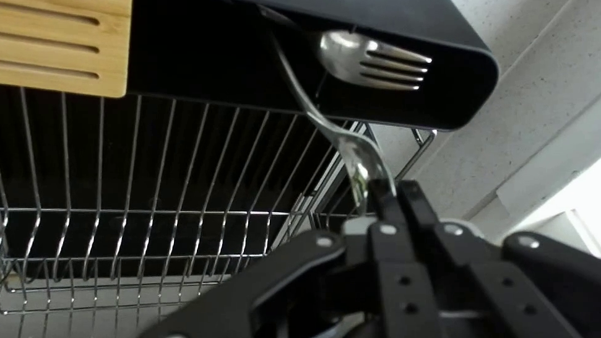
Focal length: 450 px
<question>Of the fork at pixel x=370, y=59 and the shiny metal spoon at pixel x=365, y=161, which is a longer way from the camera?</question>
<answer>fork</answer>
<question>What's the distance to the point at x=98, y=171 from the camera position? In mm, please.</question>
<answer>396</answer>
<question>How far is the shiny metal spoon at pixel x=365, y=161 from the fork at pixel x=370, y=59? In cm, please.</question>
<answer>7.5</answer>
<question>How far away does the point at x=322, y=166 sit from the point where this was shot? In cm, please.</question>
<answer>45.9</answer>
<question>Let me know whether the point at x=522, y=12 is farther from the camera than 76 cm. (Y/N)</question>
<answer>N.</answer>
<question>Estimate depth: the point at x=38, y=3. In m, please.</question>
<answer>0.172</answer>
